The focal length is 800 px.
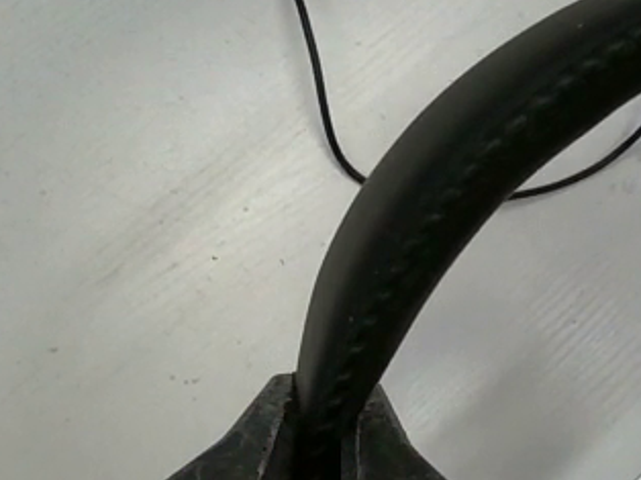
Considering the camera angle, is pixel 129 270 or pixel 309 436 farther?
pixel 129 270

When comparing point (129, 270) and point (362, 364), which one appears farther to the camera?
point (129, 270)

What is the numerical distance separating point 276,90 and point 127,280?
0.332ft

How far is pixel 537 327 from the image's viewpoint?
0.341 metres

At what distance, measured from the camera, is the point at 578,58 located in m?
0.099

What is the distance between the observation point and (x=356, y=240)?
11.2cm

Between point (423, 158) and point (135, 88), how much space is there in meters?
0.258

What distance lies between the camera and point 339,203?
342 mm

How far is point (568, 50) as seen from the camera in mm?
100

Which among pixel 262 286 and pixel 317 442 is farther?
pixel 262 286

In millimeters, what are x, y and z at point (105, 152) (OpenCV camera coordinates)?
(-88, -36, 338)

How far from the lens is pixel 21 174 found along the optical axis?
0.334 m

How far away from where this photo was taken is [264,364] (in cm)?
33.0

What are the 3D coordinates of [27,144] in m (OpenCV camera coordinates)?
(-0.119, -0.039, 0.336)

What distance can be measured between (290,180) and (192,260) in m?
0.053

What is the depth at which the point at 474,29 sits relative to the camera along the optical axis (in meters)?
0.358

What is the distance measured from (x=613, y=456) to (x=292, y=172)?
184mm

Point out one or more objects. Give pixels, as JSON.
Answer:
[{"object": "thin black cable", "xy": [309, 33]}]
